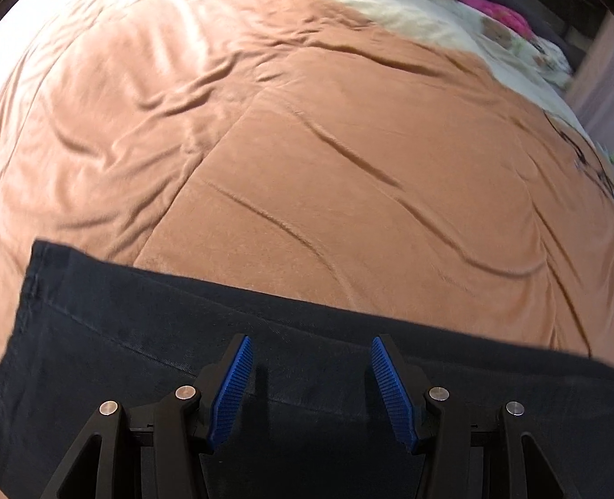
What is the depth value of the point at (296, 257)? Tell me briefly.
About 19.7 cm.

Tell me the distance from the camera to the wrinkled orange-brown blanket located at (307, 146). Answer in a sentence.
Its depth is about 25.9 cm.

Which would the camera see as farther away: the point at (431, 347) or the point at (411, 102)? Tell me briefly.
The point at (411, 102), I'd say.

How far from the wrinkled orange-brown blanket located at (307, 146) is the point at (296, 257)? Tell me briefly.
Looks like 12.4 cm.

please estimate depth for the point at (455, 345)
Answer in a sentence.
It's 16.8 cm away.

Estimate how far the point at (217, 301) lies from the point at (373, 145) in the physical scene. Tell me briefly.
Approximately 21.4 cm.

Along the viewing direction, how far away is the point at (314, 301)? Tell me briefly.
Somewhere near 18.2 cm.

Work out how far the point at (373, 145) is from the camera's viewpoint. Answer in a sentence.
The point at (373, 145) sits about 26.5 cm away.

